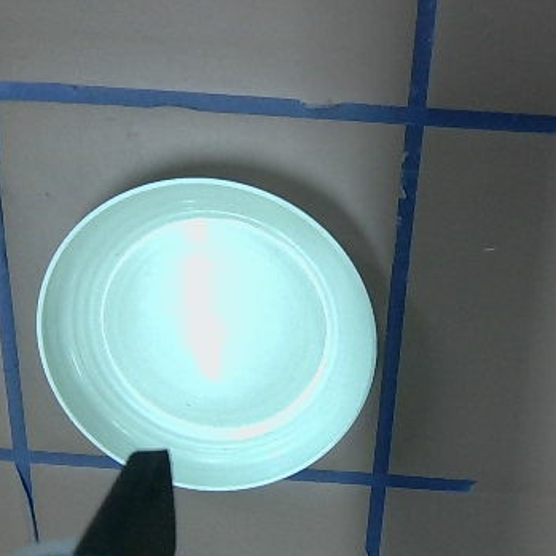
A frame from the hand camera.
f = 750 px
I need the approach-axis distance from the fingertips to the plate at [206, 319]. I'd say 28.2 cm.
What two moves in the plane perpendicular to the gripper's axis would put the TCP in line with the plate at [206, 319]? Move 9.8 cm left and 3.8 cm down.
